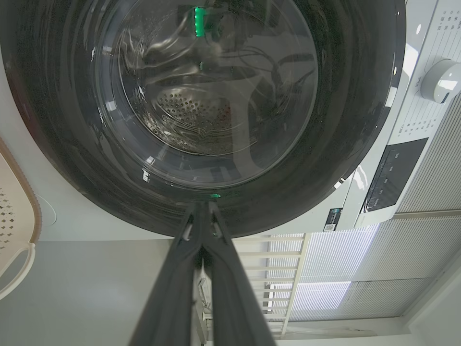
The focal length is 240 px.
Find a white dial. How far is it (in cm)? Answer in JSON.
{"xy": [445, 78], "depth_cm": 31.8}
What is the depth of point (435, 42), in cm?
30.8
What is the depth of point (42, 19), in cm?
28.8
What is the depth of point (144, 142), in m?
0.426
